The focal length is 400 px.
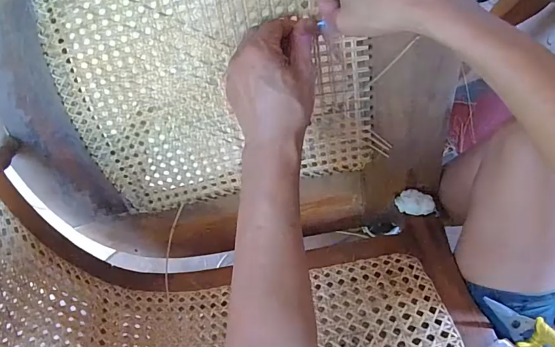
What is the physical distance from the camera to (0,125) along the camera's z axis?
0.403m

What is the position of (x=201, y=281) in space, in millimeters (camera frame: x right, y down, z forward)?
(-104, 140, 515)

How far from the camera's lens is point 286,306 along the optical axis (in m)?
0.295

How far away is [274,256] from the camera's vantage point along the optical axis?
0.308m

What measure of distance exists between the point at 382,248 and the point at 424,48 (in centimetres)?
25.5

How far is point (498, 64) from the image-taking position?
0.243 m

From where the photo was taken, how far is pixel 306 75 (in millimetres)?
342

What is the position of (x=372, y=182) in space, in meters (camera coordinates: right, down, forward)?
(0.125, 0.011, 0.522)

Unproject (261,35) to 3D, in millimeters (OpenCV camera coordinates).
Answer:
(-16, -118, 331)

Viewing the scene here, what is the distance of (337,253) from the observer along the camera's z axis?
19.89 inches

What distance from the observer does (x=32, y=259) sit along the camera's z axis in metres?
0.386

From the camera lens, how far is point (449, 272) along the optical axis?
450 millimetres

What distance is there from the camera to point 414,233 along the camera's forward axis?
1.657 feet
